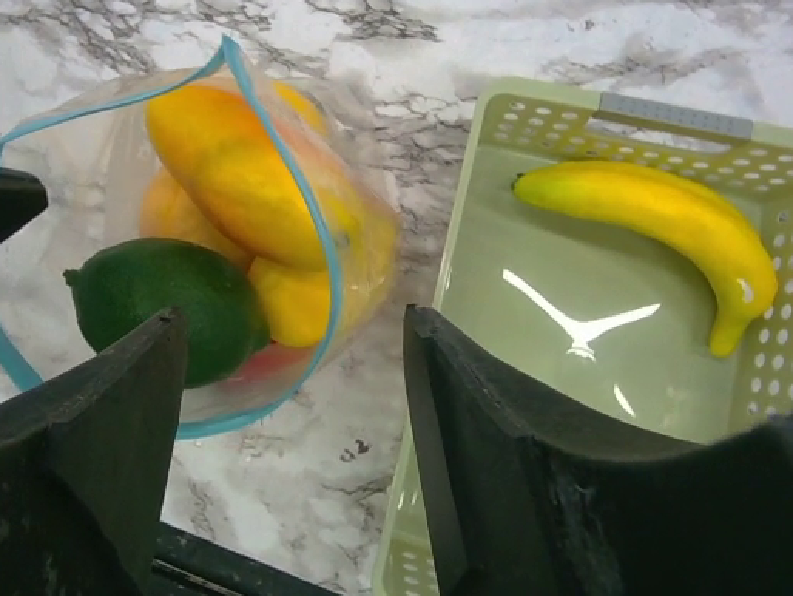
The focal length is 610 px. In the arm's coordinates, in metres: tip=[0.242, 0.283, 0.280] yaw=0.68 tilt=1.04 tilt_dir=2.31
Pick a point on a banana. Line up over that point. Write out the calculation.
Banana: pixel (674, 210)
Going straight down, the gripper lands at: (357, 341)
Error right in the image: about 0.181 m
Error up in the image: about 0.066 m
Image right, in the arm's axes = (cos(yaw), sin(yaw)) = (cos(0.68), sin(0.68)) = (0.778, 0.629)
Image up, in the arm's axes = (-sin(yaw), cos(yaw)) = (-0.629, 0.778)
Move = error right * image right + error up * image up = 0.181 * (0.778, 0.629) + 0.066 * (-0.629, 0.778) = (0.099, 0.165) m
Target = tip + move = (0.242, 0.283) + (0.099, 0.165) = (0.341, 0.448) m
Length of the move = sqrt(0.099^2 + 0.165^2) = 0.192 m
Lined up before moving (within 0.02 m)? 0.192 >= 0.02, so no
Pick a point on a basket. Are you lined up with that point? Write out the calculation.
Basket: pixel (520, 264)
Going straight down, the gripper lands at: (357, 341)
Error right in the image: about 0.109 m
Error up in the image: about 0.048 m
Image right, in the arm's axes = (cos(yaw), sin(yaw)) = (cos(0.68), sin(0.68)) = (0.778, 0.629)
Image up, in the arm's axes = (-sin(yaw), cos(yaw)) = (-0.629, 0.778)
Move = error right * image right + error up * image up = 0.109 * (0.778, 0.629) + 0.048 * (-0.629, 0.778) = (0.055, 0.106) m
Target = tip + move = (0.242, 0.283) + (0.055, 0.106) = (0.297, 0.389) m
Length of the move = sqrt(0.055^2 + 0.106^2) = 0.119 m
Lined up (within 0.02 m)? 0.119 >= 0.02, so no
